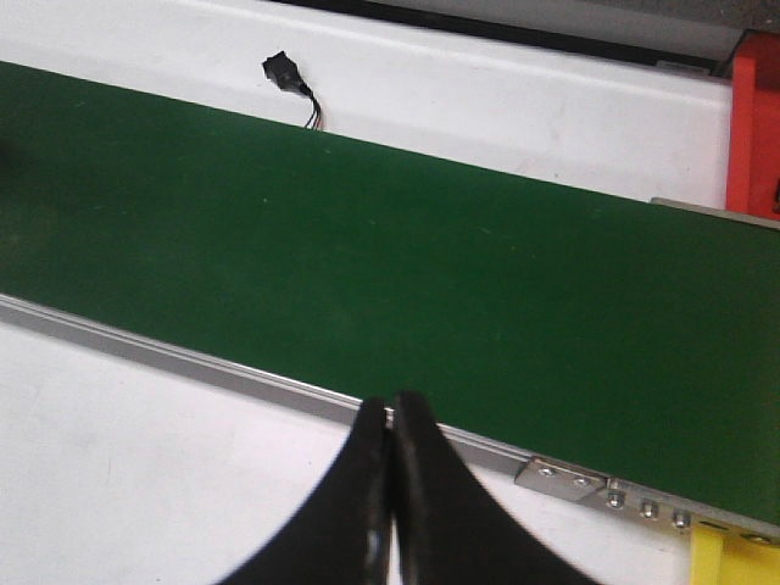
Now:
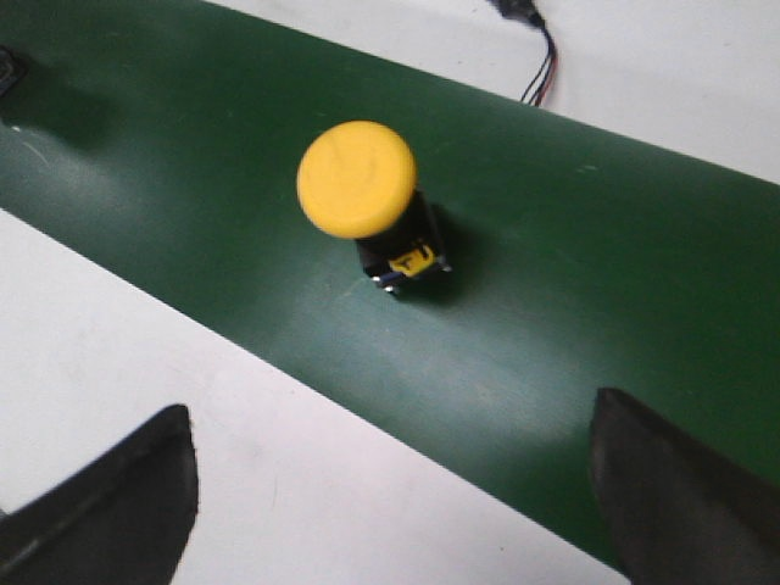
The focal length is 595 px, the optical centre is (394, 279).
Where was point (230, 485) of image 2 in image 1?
[65, 474]
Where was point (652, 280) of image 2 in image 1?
[383, 223]
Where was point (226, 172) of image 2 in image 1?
[54, 189]
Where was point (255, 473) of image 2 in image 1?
[89, 458]
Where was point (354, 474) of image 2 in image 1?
[183, 438]
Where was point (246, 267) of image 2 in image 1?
[75, 256]
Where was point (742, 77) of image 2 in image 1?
[444, 121]
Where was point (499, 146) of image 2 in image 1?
[275, 152]
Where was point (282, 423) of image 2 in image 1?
[113, 410]
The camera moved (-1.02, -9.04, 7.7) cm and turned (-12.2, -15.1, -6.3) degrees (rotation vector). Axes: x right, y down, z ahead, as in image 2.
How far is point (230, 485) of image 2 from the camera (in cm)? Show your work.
In image 1: (65, 474)
Lens distortion: small
Corrected for the turn = (65, 474) rotated by (12.2, 15.1, 6.3) degrees = (246, 305)
Disparity in y = 305 - 485 = -180 px
Pixels from centre = 305 - 279 = 26 px
Depth = (focal length * move down - pixels from centre * move ahead) / disparity = (595 * (-9.04) - 26 * 7.7) / (-180) = (-5378.8 - 200.2) / (-180) = -5579 / (-180) = 31.0 cm
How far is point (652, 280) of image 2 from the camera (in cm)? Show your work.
In image 1: (383, 223)
Lens distortion: small
Corrected for the turn = (383, 223) rotated by (12.2, 15.1, 6.3) degrees = (561, 94)
Disparity in y = 94 - 280 = -186 px
Pixels from centre = 94 - 279 = -185 px
Depth = (focal length * move down - pixels from centre * move ahead) / disparity = (595 * (-9.04) - (-185) * 7.7) / (-186) = (-5378.8 - (-1424.5)) / (-186) = -3954.3 / (-186) = 21.3 cm
